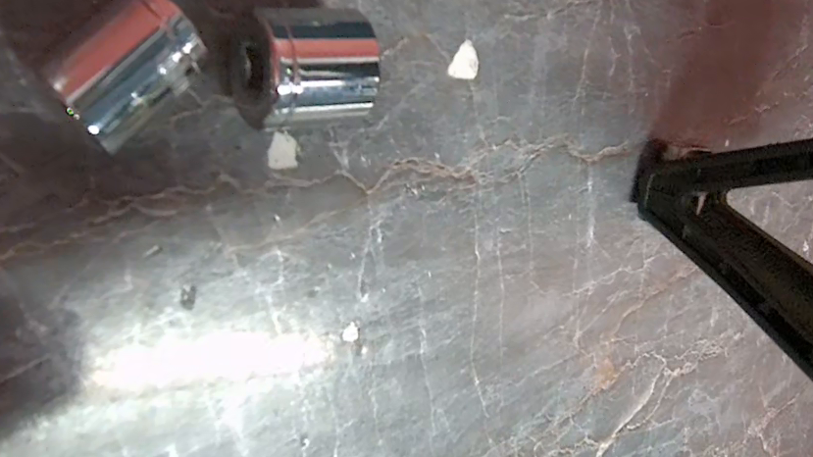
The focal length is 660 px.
Query: Please tell me the depth of the shiny socket at (304, 67) as seen from the camera. Round it. Write numbers in words.
Result: eleven centimetres
